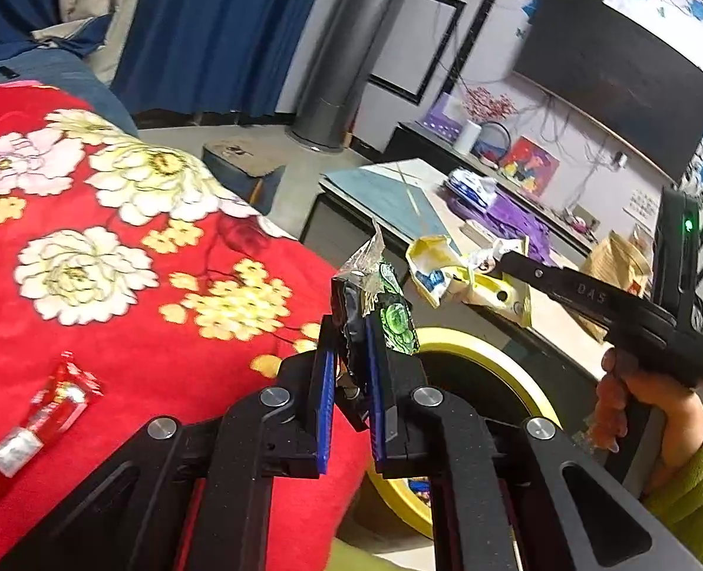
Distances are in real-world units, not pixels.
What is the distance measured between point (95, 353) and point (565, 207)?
2.28 m

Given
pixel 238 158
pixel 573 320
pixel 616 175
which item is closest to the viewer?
pixel 573 320

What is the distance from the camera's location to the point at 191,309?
23.1cm

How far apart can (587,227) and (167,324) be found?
2229 mm

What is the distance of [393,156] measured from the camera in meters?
1.99

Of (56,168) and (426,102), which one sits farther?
(426,102)

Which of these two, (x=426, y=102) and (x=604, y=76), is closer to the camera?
(x=604, y=76)

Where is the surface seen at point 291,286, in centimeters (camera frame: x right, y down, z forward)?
(-4.8, 0.1, 29.2)

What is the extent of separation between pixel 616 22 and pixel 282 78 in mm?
2144

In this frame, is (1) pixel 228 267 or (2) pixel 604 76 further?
(2) pixel 604 76

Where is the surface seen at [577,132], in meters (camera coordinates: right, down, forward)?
(1.346, -0.858, 1.695)

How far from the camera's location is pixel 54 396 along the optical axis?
0.13 metres

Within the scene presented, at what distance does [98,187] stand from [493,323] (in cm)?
77.4

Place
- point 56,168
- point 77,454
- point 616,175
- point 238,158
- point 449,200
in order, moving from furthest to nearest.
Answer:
1. point 616,175
2. point 238,158
3. point 449,200
4. point 56,168
5. point 77,454

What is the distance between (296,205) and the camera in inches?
63.71

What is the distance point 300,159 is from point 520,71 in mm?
1448

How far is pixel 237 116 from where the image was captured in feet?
6.72

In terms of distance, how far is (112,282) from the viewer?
0.715 feet

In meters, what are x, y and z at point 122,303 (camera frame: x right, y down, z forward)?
(-0.154, 0.016, 0.211)

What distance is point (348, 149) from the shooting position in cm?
255.7

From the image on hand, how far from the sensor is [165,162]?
1.077 ft

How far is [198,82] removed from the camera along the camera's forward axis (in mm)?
1632

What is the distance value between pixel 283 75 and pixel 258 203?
1.20 m
